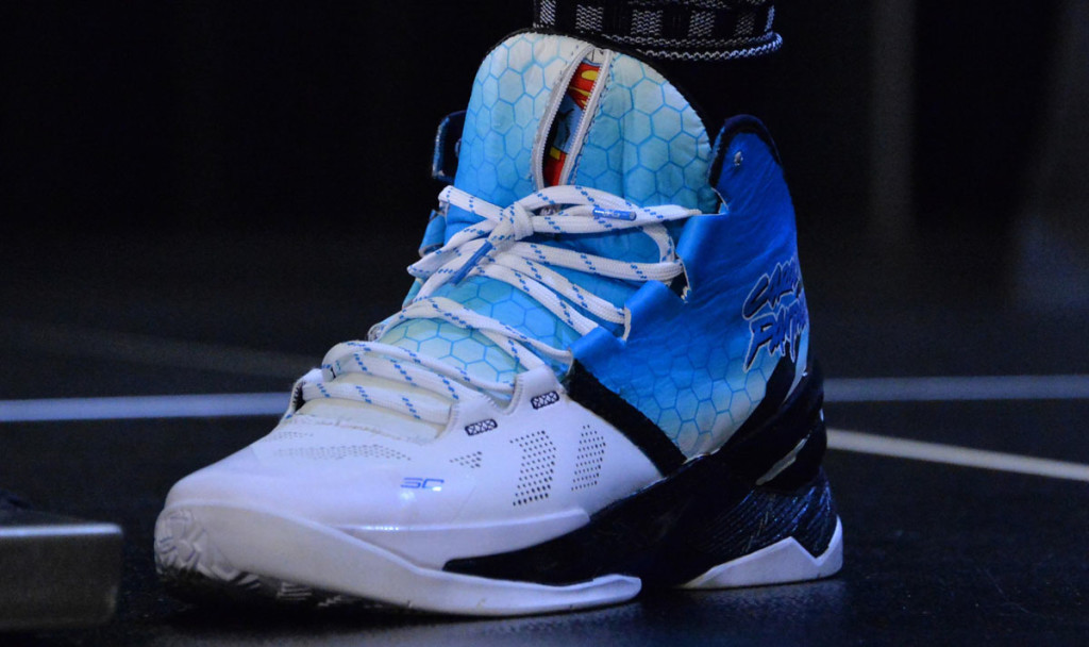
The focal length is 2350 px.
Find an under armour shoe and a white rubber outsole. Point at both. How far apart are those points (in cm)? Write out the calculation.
Under armour shoe: at (547, 376), depth ≈ 85.0 cm
White rubber outsole: at (400, 580), depth ≈ 79.5 cm
Offset across the image ≈ 8.4 cm
Depth offset = 85.0 - 79.5 = 5.5 cm
Distance = sqrt(offset across the image^2 + depth offset^2) = sqrt(8.4^2 + 5.5^2) = 10.0 cm
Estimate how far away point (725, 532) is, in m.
0.892
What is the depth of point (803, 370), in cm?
94.1
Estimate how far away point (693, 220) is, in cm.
88.8
